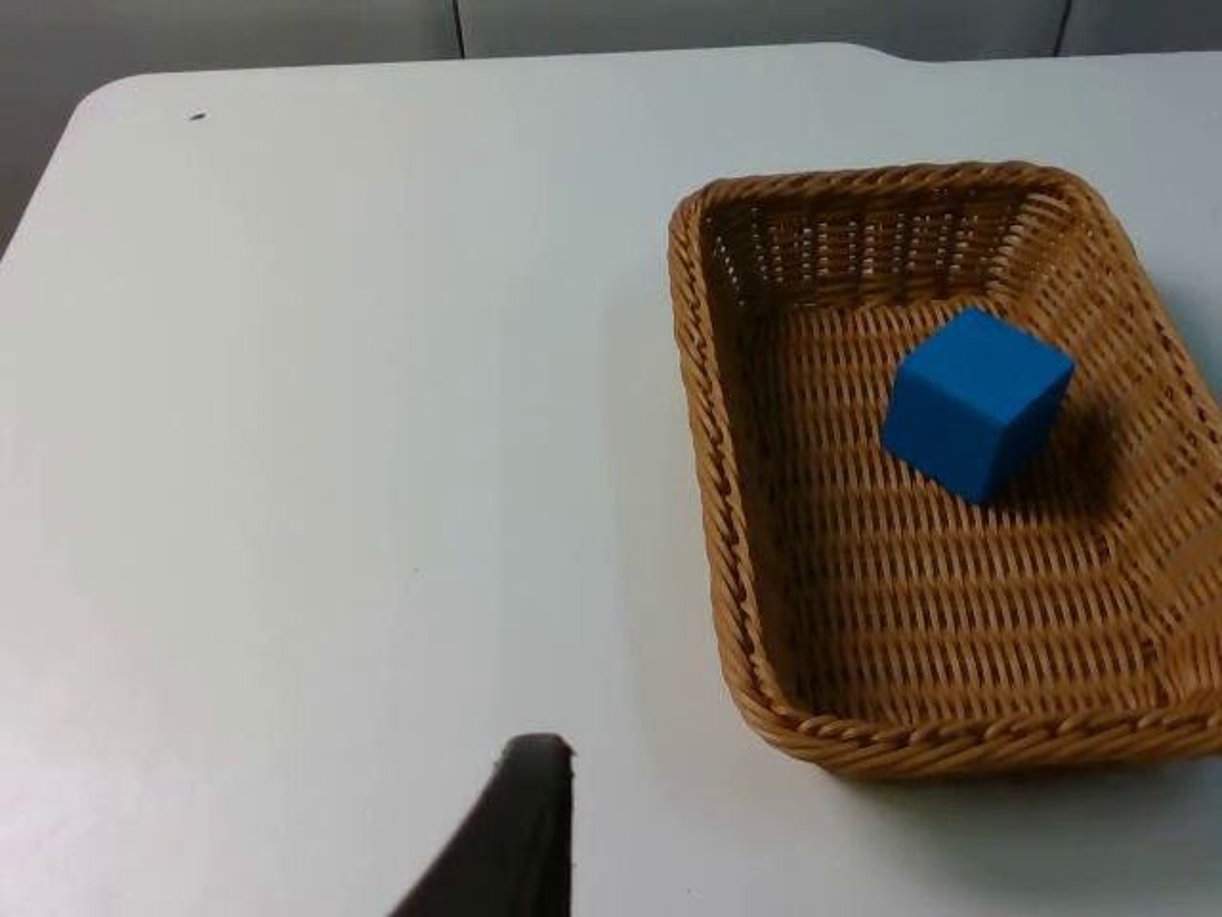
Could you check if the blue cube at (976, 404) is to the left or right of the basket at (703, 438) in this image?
right

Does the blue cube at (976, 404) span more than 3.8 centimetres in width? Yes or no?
yes

